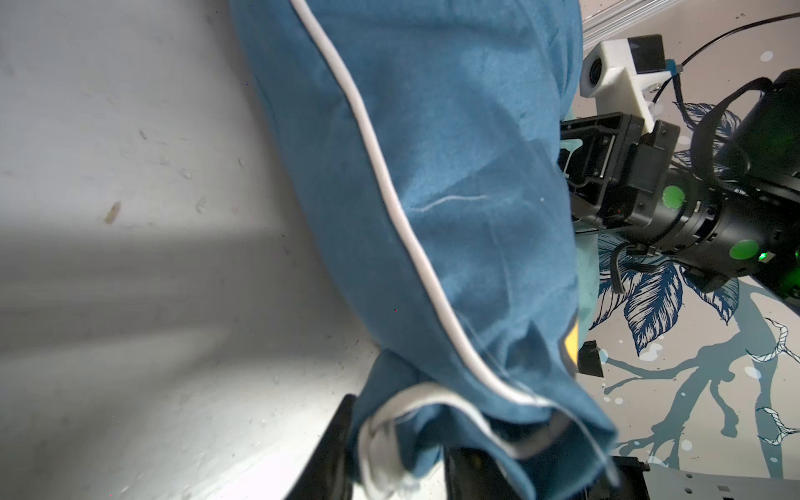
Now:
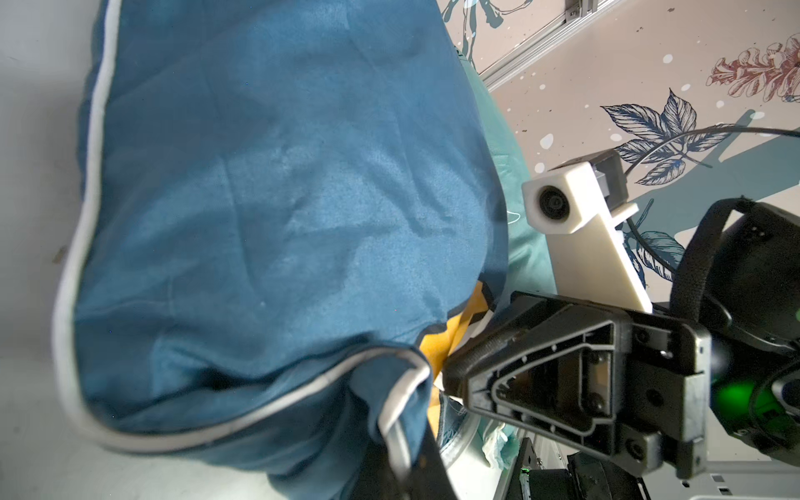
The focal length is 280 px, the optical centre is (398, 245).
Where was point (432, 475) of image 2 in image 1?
on the gripper
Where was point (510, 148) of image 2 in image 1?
hidden
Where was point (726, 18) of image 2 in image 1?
out of view
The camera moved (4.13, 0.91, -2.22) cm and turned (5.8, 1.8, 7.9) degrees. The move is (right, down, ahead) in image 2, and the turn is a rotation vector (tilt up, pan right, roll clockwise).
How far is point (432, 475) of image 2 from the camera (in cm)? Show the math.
In image 1: it moves with the camera, so can't triangulate
Estimated depth ≈ 6.1 cm
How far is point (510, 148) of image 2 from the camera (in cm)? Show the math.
In image 1: hidden, so can't triangulate
Estimated depth ≈ 42.3 cm
